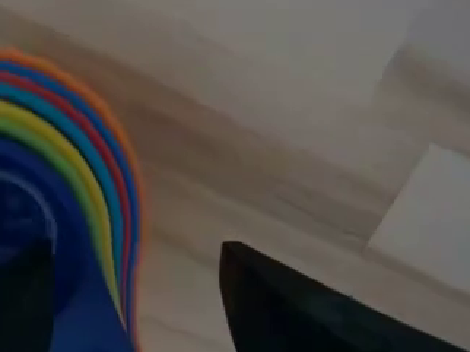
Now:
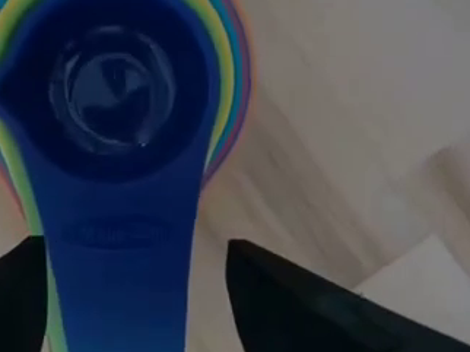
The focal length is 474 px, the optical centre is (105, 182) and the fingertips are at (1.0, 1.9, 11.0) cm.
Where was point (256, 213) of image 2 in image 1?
[233, 215]
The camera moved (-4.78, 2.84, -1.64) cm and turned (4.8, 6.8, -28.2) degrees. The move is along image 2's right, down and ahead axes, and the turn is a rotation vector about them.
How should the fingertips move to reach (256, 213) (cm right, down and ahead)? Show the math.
Same point in image 1: (233, 215)
Lens distortion: small
Without the rotation = (233, 215) rotated by (-4.8, -6.8, 28.2) degrees = (138, 295)
Parallax in x = 138 - 256 = -118 px
Pixels from centre = 138 - 105 = 33 px
Depth = (focal length · move right - pixels from centre · move ahead) / parallax = (474 · (-4.78) - 33 · (-1.64)) / (-118) = (-2265.72 - (-54.12)) / (-118) = -2211.6 / (-118) = 18.7 cm
Right of the camera = (x - centre x) · depth / focal length = (256 - 105) · 18.7 / 474 = 6.0 cm
Down from the camera = (y - centre y) · depth / focal length = (213 - 182) · 18.7 / 474 = 1.2 cm
From the fingertips = (right, down, depth) - fingertips = (6.0, 1.2, 18.7) - (1.0, 1.9, 11.0) = (5.0, -0.7, 7.7) cm
Between the fingers? no
